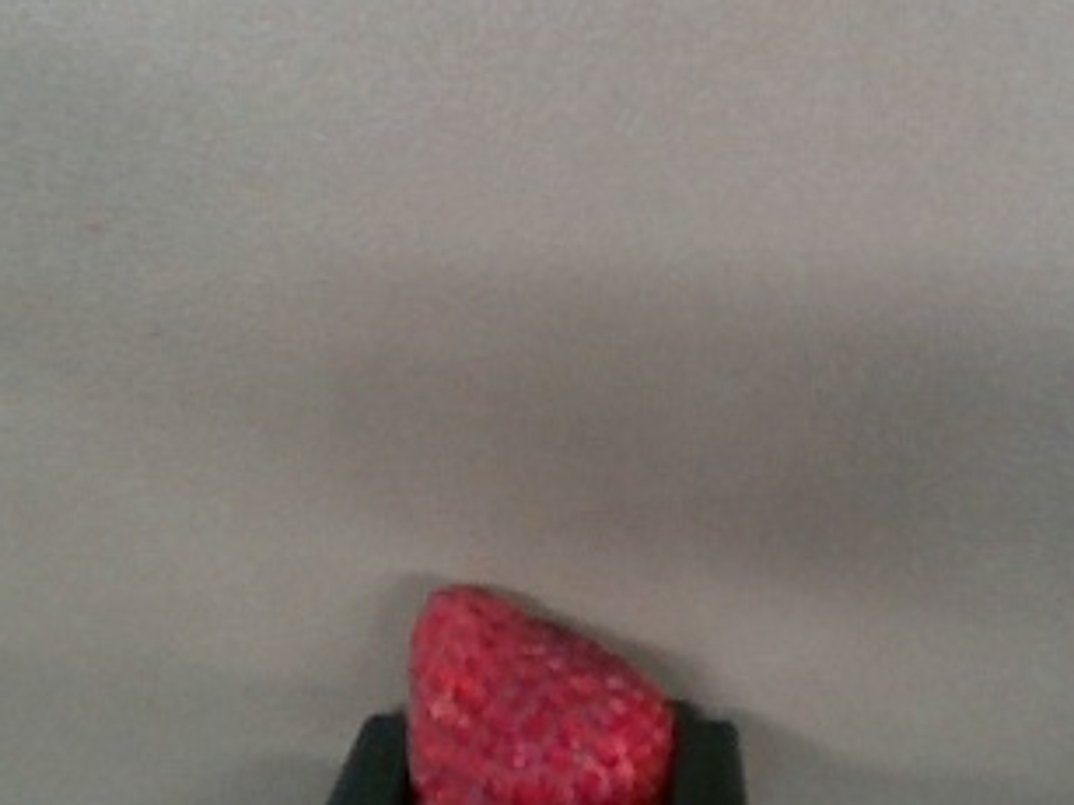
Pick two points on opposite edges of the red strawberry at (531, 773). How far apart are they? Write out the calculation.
Actual span ~ 2.7 cm
Opposite edges: (411, 773), (669, 773)
Span in pixels = 669 - 411 = 258 px
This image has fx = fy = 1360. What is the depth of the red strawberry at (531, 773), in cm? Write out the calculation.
Depth = focal length * actual span / span in pixels = 1360 * 2.7 / 258 = 14.2 cm
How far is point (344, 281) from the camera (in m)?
0.15
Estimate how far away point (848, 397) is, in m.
0.15
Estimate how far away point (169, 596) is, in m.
0.16
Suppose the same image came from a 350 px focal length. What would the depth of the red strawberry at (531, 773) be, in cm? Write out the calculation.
Depth = focal length * actual span / span in pixels = 350 * 2.7 / 258 = 3.7 cm
